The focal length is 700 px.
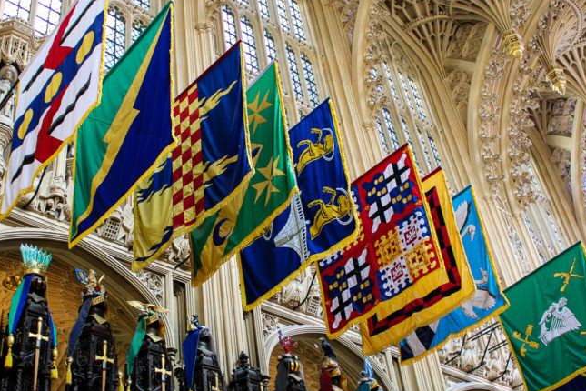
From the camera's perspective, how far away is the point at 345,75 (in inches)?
773

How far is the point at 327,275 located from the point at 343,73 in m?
10.2

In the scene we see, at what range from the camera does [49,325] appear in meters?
7.45

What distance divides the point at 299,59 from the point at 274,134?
1081 centimetres

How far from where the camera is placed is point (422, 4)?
2528 centimetres

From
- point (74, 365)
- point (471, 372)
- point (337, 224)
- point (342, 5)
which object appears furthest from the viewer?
point (342, 5)

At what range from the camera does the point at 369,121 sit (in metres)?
18.5

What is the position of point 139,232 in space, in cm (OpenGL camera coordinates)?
(-188, -45, -851)

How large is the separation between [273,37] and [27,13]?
776 cm

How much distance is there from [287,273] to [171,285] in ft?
7.83

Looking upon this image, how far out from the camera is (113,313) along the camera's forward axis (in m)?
10.2

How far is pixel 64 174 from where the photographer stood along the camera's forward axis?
1040 centimetres

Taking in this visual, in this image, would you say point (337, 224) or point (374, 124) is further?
point (374, 124)

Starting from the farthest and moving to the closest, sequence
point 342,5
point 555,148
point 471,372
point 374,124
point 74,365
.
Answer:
point 555,148 > point 342,5 > point 374,124 > point 471,372 > point 74,365

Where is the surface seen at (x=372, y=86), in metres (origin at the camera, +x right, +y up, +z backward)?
(2.18, 2.97, -19.56)

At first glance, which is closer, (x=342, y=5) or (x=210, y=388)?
(x=210, y=388)

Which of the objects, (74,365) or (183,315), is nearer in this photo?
(74,365)

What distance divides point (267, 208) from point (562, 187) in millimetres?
24277

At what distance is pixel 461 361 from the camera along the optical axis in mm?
15372

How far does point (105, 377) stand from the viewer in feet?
24.8

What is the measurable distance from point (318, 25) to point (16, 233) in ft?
46.2

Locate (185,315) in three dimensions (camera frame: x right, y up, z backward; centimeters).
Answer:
(-160, -178, -1039)

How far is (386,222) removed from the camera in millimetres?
10415
